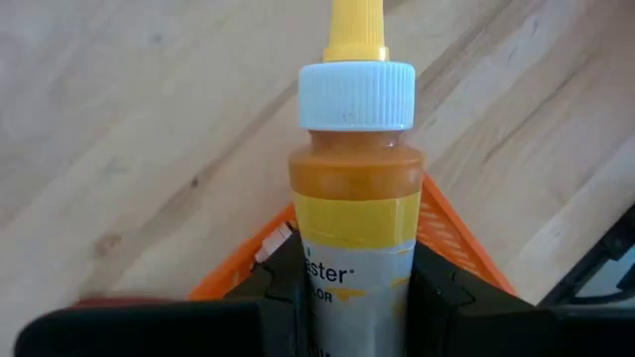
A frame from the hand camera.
The distance of the orange bottle seen at (355, 172) from the orange crate seen at (444, 234) is about 11cm.
The range from the camera to the orange crate seen at (444, 234) is 16cm.
